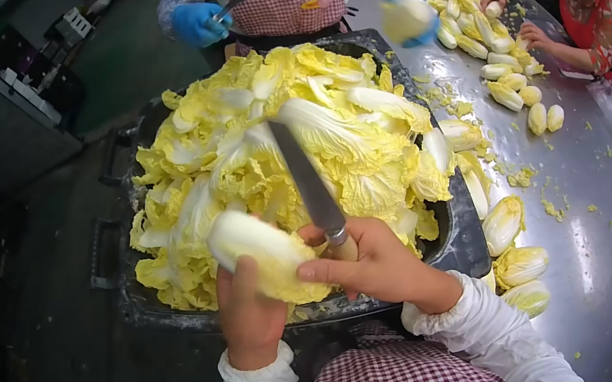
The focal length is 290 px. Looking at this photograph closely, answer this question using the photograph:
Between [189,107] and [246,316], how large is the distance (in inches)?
17.24

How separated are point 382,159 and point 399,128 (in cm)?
14.6

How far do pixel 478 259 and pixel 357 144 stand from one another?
241mm

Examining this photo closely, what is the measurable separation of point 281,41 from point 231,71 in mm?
188

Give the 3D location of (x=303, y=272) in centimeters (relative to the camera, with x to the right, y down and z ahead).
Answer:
(-0.1, 6.8, 23.2)

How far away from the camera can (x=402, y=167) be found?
1.082ft

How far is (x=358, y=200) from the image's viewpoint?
0.32 meters

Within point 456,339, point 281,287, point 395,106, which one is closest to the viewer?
point 281,287

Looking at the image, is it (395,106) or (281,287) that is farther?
(395,106)

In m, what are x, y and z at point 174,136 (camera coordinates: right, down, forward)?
(-0.249, -0.109, 0.499)

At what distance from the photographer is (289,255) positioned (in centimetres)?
24.1

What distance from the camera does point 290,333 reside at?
1.18 m

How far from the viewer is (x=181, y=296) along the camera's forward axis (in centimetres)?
40.0

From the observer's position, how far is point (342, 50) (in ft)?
1.87

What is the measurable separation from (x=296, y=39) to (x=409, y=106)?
0.37 meters

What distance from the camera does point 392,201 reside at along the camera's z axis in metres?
0.33

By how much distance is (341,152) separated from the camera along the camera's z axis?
318 millimetres

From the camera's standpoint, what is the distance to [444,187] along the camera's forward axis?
0.35 m

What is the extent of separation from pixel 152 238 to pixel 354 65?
50.1cm

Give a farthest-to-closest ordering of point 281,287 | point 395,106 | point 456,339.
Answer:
point 395,106 → point 456,339 → point 281,287

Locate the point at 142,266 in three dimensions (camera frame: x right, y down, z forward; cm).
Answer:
(-29.9, 14.0, 45.3)
